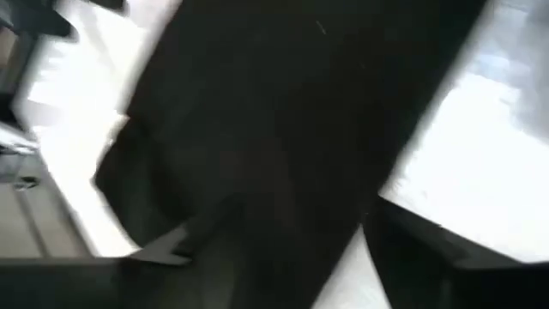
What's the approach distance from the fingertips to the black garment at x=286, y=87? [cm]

13.0 cm

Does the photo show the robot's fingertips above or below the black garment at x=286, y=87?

below

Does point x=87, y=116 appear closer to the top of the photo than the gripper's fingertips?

yes

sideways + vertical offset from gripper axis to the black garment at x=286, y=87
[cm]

0.2 cm to the left, 2.9 cm up

